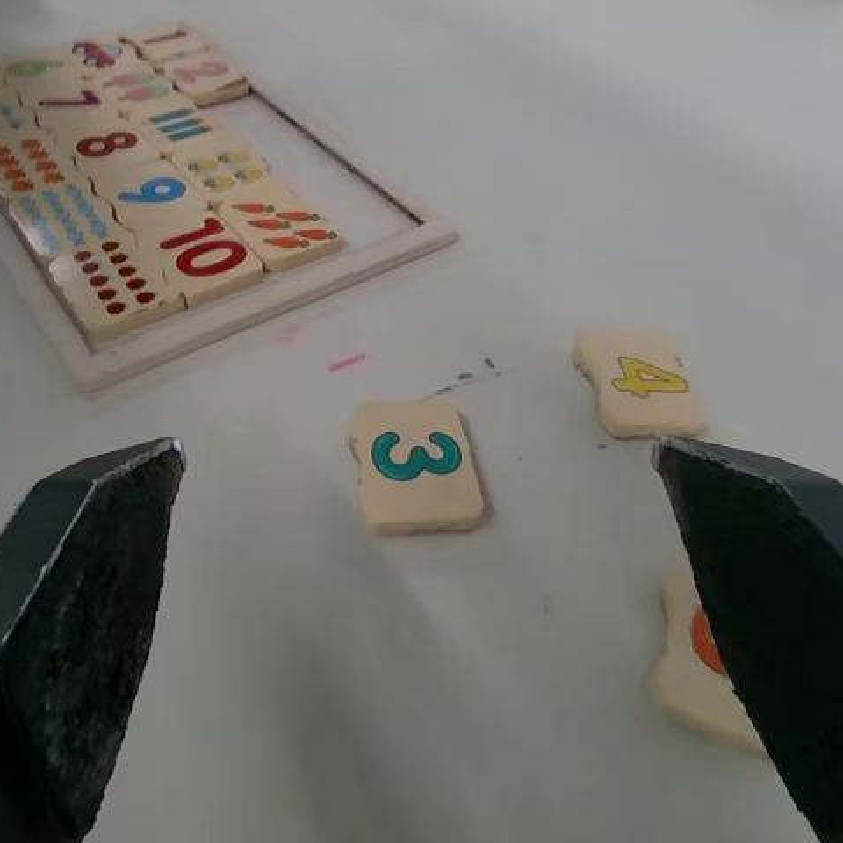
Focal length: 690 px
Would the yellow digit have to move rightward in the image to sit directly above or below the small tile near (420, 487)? no
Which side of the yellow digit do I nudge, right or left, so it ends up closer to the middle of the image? right
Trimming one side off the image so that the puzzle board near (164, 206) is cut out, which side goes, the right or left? left
